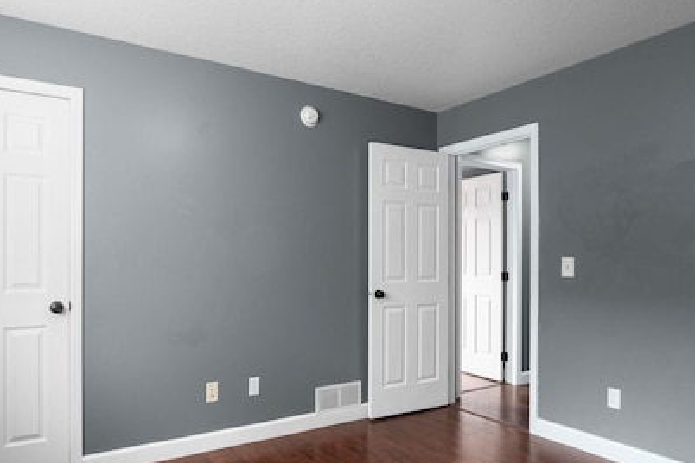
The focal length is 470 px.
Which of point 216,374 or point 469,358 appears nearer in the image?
point 216,374

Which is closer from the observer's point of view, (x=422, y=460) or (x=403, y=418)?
(x=422, y=460)

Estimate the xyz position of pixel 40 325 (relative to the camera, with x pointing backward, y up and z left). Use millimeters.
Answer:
(-2387, -512, 1667)

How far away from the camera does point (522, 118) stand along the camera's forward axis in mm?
3646

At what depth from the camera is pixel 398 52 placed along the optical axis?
306 centimetres

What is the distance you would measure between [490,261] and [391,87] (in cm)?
221

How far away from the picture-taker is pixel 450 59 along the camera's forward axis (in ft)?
10.5

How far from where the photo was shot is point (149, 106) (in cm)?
282

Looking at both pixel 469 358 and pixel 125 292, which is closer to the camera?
pixel 125 292

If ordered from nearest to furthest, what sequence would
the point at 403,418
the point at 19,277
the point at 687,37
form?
the point at 19,277, the point at 687,37, the point at 403,418

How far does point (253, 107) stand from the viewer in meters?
3.23

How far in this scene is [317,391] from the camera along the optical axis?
3.39 metres

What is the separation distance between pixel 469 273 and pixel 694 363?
2535 mm

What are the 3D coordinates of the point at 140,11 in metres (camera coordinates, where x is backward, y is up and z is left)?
(-2.45, 1.14, 1.08)

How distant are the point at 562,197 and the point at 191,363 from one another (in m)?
2.70

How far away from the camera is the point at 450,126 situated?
419 cm

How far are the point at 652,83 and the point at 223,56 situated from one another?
2556 mm

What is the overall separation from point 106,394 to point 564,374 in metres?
2.92

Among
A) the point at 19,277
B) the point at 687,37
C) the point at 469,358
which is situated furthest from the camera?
the point at 469,358

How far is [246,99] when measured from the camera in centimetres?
320

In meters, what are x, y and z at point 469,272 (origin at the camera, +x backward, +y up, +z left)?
(-5.16, -0.45, -1.27)

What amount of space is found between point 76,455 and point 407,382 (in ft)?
7.82

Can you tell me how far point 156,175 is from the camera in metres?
2.81
